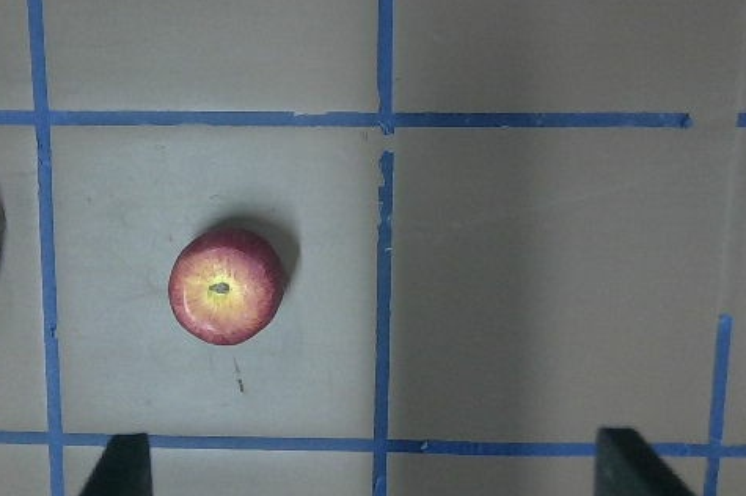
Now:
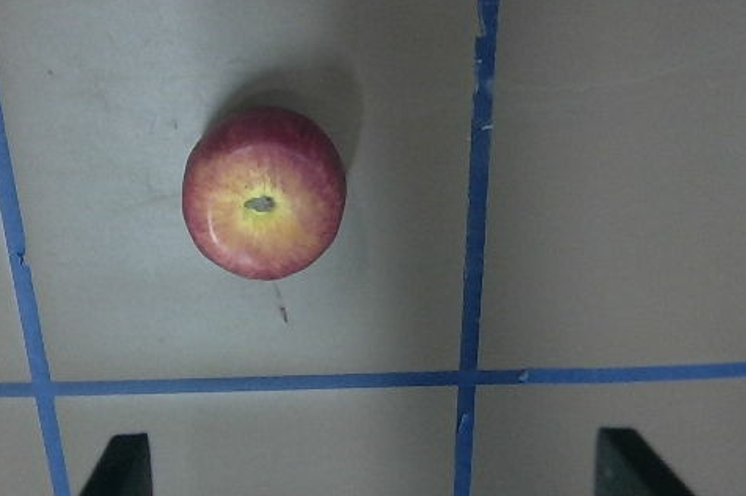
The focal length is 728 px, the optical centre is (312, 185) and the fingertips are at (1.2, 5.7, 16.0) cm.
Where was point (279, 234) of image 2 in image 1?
[231, 309]
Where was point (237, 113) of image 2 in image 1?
[212, 230]
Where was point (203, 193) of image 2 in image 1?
[181, 278]
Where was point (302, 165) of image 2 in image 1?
[248, 262]
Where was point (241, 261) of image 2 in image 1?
[203, 327]
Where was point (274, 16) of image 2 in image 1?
[241, 168]
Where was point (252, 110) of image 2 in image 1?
[222, 229]
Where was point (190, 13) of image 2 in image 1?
[187, 164]
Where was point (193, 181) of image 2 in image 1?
[176, 271]
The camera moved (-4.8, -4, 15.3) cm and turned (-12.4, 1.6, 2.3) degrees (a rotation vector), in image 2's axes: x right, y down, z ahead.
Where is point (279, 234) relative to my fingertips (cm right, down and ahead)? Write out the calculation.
Same point in image 1: (231, 309)
Lens distortion: small
Corrected for the turn = (231, 309) rotated by (12.4, -1.6, -2.3) degrees = (213, 154)
Disparity in y = 154 - 234 = -80 px
Pixels from centre = 154 - 185 = -31 px
Depth = (focal length * move down - pixels from centre * move ahead) / disparity = (728 * (-4) - (-31) * 15.3) / (-80) = (-2912 - (-474.3)) / (-80) = -2437.7 / (-80) = 30.5 cm
Right of the camera = (x - centre x) * depth / focal length = (279 - 312) * 30.5 / 728 = -1.4 cm
Down from the camera = (y - centre y) * depth / focal length = (234 - 185) * 30.5 / 728 = 2.1 cm
Offset = (right, down, depth) - fingertips = (-1.4, 2.1, 30.5) - (1.2, 5.7, 16.0) = (-2.6, -3.6, 14.5) cm
Would the fingertips close on that exact spot? no
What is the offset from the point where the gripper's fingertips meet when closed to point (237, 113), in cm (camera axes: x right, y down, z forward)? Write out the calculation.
Same point in image 1: (212, 230)
Lens distortion: small
Corrected for the turn = (212, 230) rotated by (12.4, -1.6, -2.3) degrees = (189, 76)
Disparity in x = 189 - 237 = -48 px
Pixels from centre = 189 - 312 = -123 px
Depth = (focal length * move right - pixels from centre * move ahead) / disparity = (728 * (-4.8) - (-123) * 15.3) / (-48) = (-3494.4 - (-1881.9)) / (-48) = -1612.5 / (-48) = 33.6 cm
Right of the camera = (x - centre x) * depth / focal length = (237 - 312) * 33.6 / 728 = -3.5 cm
Down from the camera = (y - centre y) * depth / focal length = (113 - 185) * 33.6 / 728 = -3.3 cm
Offset = (right, down, depth) - fingertips = (-3.5, -3.3, 33.6) - (1.2, 5.7, 16.0) = (-4.7, -9.0, 17.6) cm
Would the fingertips close on that exact spot? no
